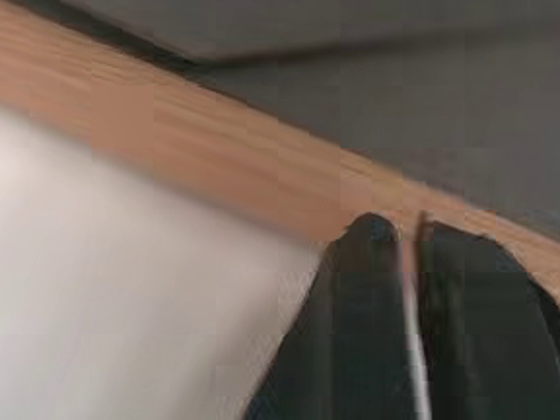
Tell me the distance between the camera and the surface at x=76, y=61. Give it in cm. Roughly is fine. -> around 13 centimetres
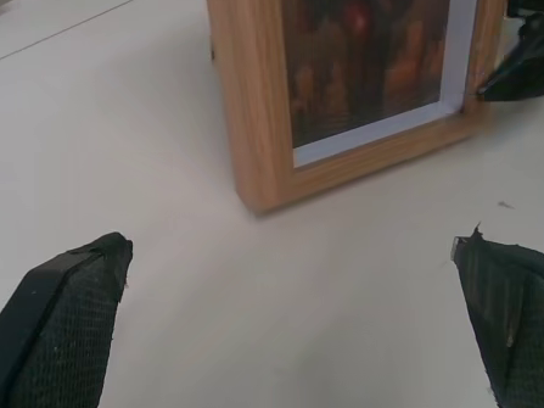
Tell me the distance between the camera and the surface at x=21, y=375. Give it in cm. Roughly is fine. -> around 6 centimetres
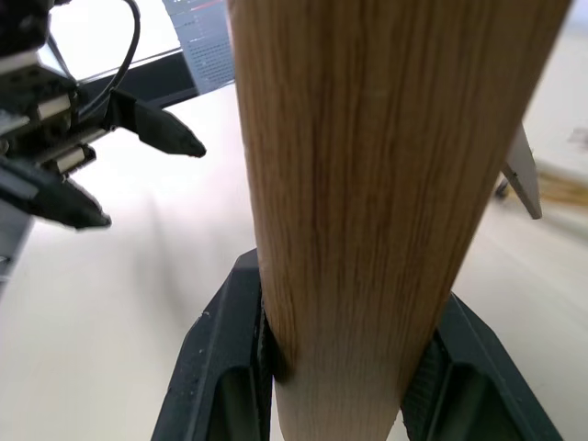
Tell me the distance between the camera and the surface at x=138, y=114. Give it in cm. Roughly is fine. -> around 23 centimetres
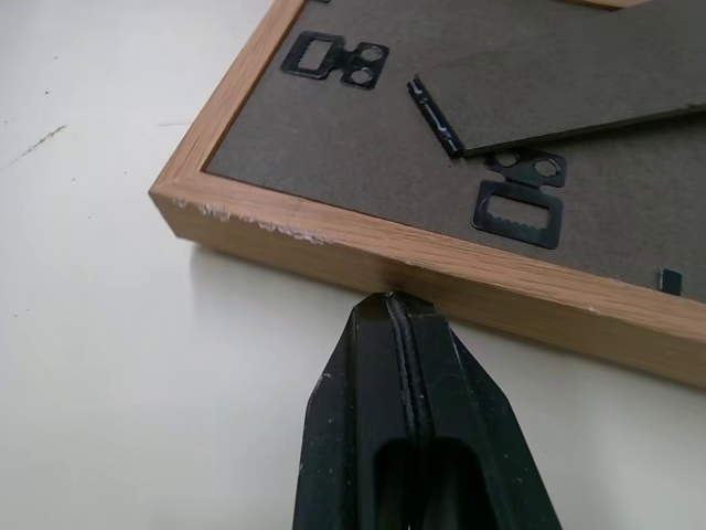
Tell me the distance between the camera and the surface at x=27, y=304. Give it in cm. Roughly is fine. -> around 11 centimetres
